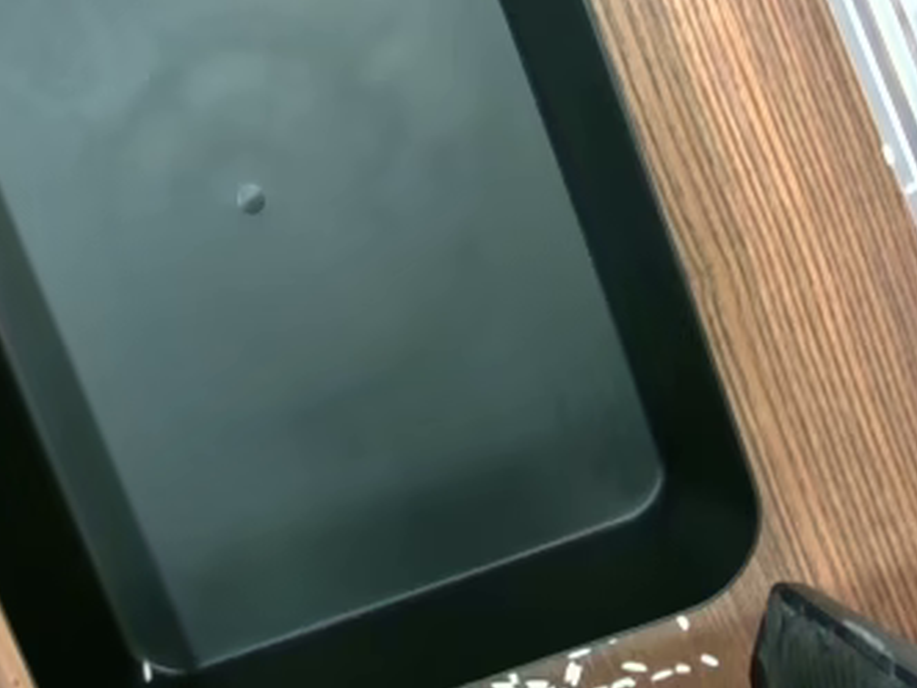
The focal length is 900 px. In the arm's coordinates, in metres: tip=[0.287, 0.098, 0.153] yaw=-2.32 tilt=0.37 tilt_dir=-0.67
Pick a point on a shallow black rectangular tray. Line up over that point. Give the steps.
Shallow black rectangular tray: pixel (189, 51)
Where the gripper would land: (343, 382)
Offset right in the image ≈ -0.045 m
Offset up in the image ≈ 0.094 m
Image right, in the arm's axes = (cos(yaw), sin(yaw)) = (cos(-2.32), sin(-2.32)) = (-0.681, -0.732)
Image up, in the arm's axes = (-sin(yaw), cos(yaw)) = (0.732, -0.681)
Move = offset right * image right + offset up * image up = -0.045 * (-0.681, -0.732) + 0.094 * (0.732, -0.681) = (0.099, -0.031) m
Target = tip + move = (0.287, 0.098) + (0.099, -0.031) = (0.386, 0.067) m
Length of the move = sqrt(0.099^2 + (-0.031)^2) = 0.104 m
Lined up before the move (within 0.02 m)? 0.104 >= 0.02, so no
